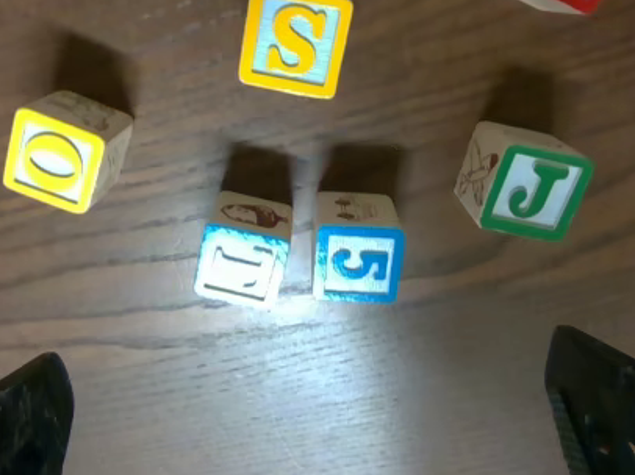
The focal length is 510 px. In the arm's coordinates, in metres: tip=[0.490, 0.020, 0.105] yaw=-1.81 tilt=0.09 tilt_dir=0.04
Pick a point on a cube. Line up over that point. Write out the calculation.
Cube: pixel (299, 21)
Spot straight below the gripper: (300, 191)
Gap right in the image ~ -0.001 m
Gap up in the image ~ 0.064 m
Image right, in the arm's axes = (cos(yaw), sin(yaw)) = (cos(-1.81), sin(-1.81)) = (-0.237, -0.972)
Image up, in the arm's axes = (-sin(yaw), cos(yaw)) = (0.972, -0.237)
Move = gap right * image right + gap up * image up = -0.001 * (-0.237, -0.972) + 0.064 * (0.972, -0.237) = (0.062, -0.014) m
New position = tip + move = (0.490, 0.020) + (0.062, -0.014) = (0.552, 0.006) m
Distance to move = sqrt(0.062**2 + (-0.014)**2) = 0.064 m
Lined up before the move (within 0.02 m)? 0.064 >= 0.02, so no
